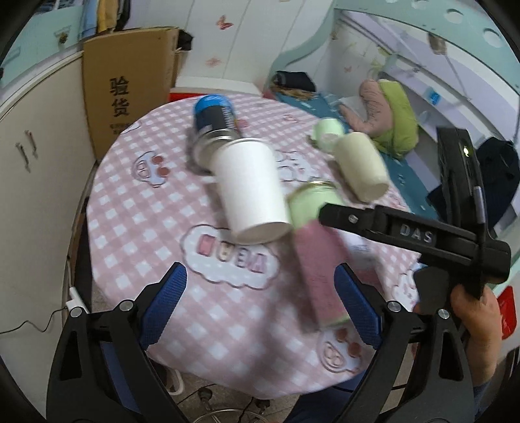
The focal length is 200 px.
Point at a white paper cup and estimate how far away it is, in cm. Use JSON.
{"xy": [244, 169], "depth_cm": 18.4}
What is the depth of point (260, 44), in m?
1.180
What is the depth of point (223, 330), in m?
0.140
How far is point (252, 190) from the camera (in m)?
0.178
